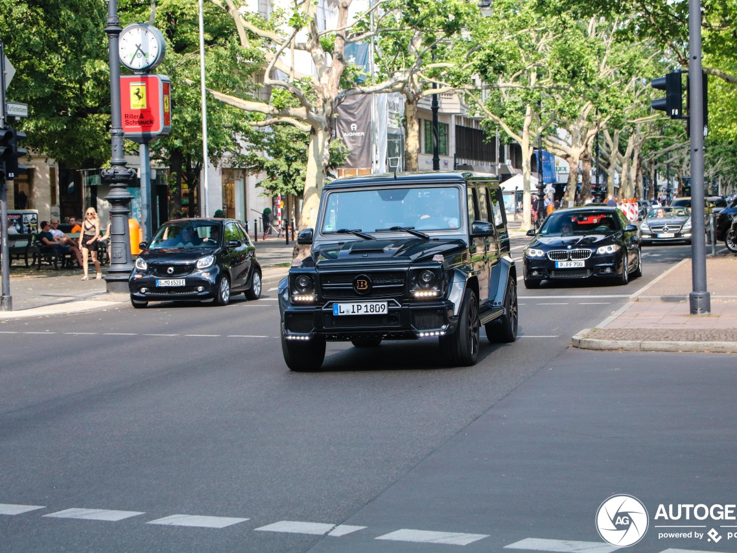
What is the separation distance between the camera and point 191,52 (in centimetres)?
3830

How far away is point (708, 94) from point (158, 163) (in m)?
29.2

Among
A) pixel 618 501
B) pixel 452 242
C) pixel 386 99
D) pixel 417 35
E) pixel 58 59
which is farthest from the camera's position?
pixel 386 99

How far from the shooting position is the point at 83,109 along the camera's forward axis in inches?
1223

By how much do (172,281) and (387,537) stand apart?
1562 cm

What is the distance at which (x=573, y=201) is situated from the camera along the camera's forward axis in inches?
2507

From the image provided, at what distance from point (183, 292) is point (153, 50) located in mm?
7371

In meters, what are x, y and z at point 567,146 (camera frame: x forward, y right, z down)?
(70.59, 12.57, -8.19)

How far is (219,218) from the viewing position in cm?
2193

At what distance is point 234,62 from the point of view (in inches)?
1494

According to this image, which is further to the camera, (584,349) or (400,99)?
(400,99)

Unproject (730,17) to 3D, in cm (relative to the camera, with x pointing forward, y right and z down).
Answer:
(2578, 836, -598)

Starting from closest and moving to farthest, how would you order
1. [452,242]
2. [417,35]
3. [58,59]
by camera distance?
1. [452,242]
2. [58,59]
3. [417,35]

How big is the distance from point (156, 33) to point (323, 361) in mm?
14953

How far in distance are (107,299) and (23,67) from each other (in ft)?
26.1

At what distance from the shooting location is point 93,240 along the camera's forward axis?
28.2 meters

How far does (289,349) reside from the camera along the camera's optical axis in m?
11.3

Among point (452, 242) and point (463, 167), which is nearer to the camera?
point (452, 242)

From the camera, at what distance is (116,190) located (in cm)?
2426

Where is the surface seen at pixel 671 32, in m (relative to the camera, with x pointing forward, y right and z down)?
(27.56, 7.49, -6.02)

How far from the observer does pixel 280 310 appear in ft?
36.8

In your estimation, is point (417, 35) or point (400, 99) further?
point (400, 99)

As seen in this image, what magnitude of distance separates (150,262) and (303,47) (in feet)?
41.6
